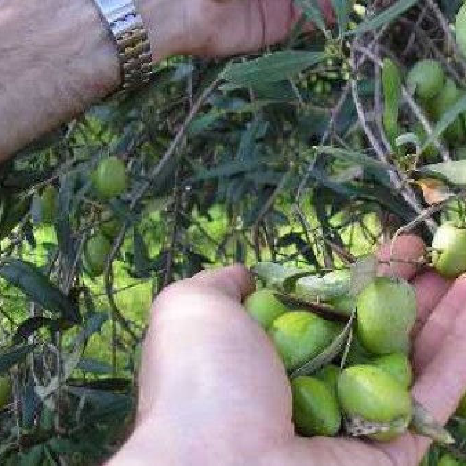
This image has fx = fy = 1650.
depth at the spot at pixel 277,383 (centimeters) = 58.4
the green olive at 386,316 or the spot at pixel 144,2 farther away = spot at pixel 144,2
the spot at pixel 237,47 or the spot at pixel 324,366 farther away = spot at pixel 237,47
